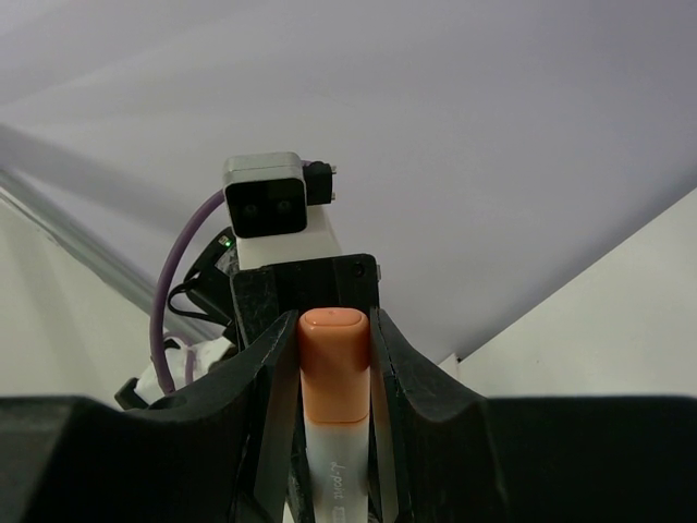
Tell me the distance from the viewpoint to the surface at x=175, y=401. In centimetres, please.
Roughly 7.5 cm.

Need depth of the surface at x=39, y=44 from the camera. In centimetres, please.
61.7 cm or so.

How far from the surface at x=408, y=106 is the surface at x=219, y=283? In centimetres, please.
It comes to 39.5 cm.

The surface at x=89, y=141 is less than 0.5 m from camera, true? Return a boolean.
False

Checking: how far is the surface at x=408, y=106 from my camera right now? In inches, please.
Depth: 22.5 in.

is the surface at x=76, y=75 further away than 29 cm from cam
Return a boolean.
True

